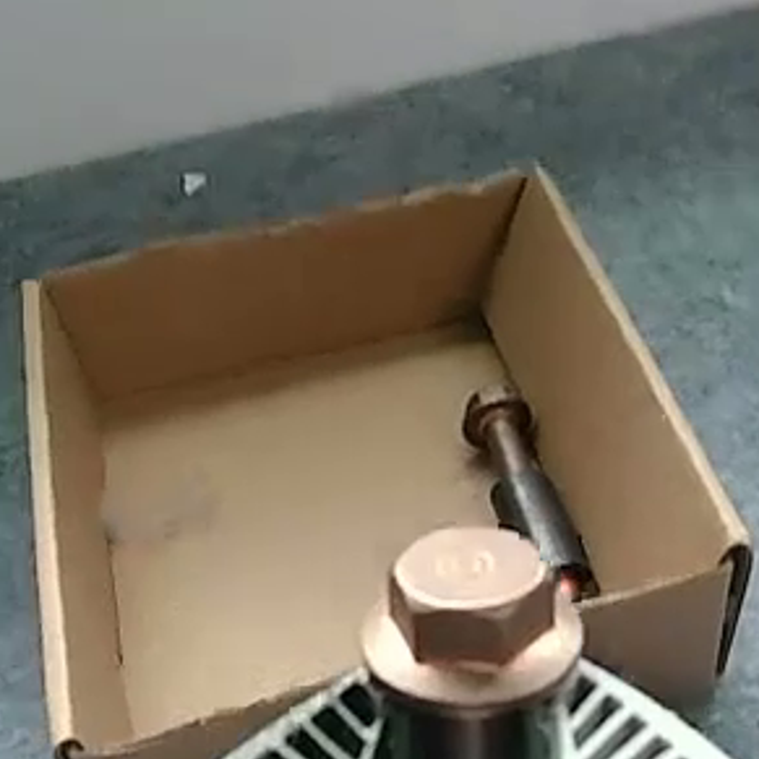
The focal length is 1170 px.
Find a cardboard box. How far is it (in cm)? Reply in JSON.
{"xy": [246, 395], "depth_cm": 36.3}
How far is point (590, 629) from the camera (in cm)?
25.6
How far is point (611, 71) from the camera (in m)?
0.48
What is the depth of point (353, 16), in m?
0.45
